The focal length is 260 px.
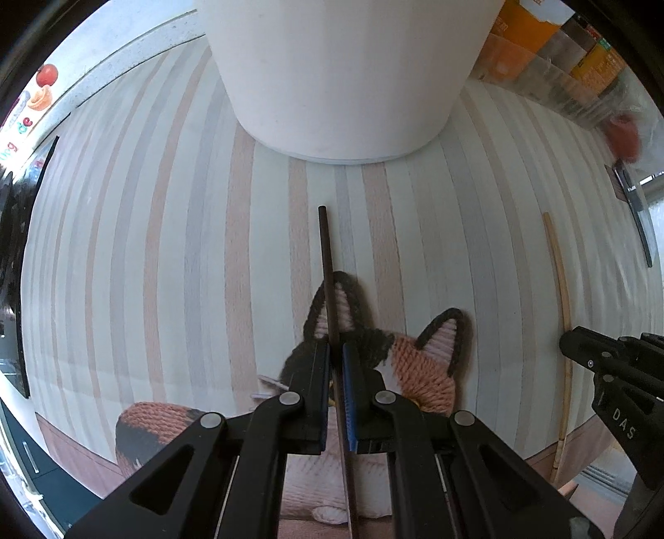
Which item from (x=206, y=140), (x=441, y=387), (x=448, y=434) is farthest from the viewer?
(x=206, y=140)

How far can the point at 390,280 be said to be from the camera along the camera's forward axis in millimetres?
159

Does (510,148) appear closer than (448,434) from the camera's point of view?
No

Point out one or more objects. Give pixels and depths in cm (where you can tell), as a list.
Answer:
- large white container (344, 74)
- wooden chopstick (561, 282)
- dark chopstick (326, 265): 15.4 cm

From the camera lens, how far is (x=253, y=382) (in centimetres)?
15.1

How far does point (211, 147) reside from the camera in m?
0.171

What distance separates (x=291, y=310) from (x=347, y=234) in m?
0.060

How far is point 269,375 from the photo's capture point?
5.98 inches

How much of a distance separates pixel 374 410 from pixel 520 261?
0.559 feet

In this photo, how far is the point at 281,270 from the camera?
6.25 inches

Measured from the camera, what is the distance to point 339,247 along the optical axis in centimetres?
16.0

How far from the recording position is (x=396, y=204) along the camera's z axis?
0.164 m

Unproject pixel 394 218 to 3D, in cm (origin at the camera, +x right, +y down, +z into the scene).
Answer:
(4.0, -4.2, 16.3)

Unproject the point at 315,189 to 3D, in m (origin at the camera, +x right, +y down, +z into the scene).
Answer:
(-0.013, -0.062, 0.164)

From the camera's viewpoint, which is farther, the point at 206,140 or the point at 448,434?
the point at 206,140

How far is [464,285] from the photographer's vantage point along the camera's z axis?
159 mm

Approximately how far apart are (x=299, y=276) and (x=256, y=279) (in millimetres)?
28

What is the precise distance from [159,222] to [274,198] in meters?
0.099
